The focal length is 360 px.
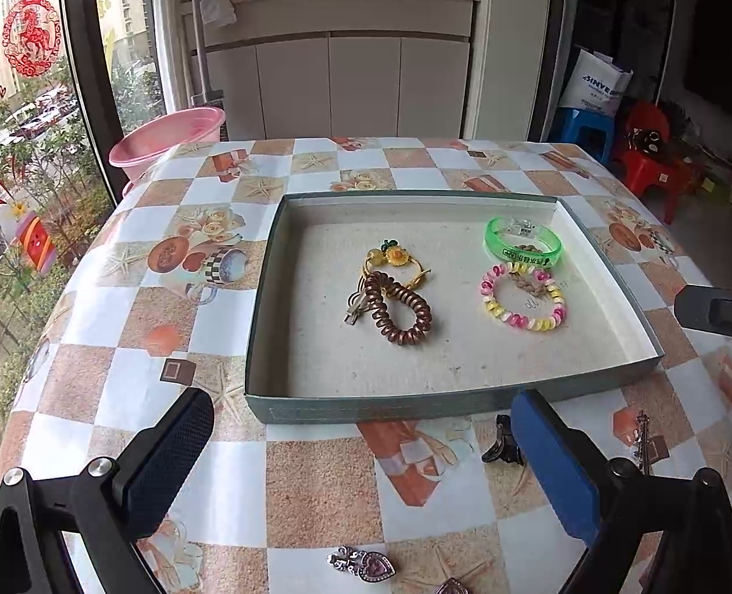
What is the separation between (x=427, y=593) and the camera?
0.452 feet

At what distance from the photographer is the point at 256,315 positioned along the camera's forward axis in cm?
22.4

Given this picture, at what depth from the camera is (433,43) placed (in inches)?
45.59

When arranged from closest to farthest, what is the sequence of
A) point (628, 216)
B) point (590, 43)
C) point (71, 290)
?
point (71, 290)
point (628, 216)
point (590, 43)

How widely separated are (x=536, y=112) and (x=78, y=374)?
5.496ft

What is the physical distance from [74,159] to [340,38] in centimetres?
105.0

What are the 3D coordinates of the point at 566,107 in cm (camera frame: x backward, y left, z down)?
(-129.6, -92.5, -86.4)

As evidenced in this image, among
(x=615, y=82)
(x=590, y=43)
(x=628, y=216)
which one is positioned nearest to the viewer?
(x=628, y=216)

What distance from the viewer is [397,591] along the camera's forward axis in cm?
13.9

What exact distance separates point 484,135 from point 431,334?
1.399 meters

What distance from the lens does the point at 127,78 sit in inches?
36.17

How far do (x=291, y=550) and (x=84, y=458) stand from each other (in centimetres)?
14.9

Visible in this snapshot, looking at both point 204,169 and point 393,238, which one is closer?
point 393,238

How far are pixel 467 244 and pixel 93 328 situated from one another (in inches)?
13.48

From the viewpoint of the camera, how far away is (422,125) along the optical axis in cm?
145.1

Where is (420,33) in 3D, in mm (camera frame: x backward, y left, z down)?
(-1128, -220, -1038)

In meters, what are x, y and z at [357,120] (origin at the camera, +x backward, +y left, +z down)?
(-1.412, 0.036, -0.759)

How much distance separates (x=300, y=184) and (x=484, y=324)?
10.61 inches

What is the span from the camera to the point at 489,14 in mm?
969

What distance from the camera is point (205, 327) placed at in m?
0.254

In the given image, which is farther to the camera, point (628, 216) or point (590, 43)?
point (590, 43)

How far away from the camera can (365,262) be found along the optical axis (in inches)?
11.45

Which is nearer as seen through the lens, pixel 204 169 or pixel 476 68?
pixel 204 169
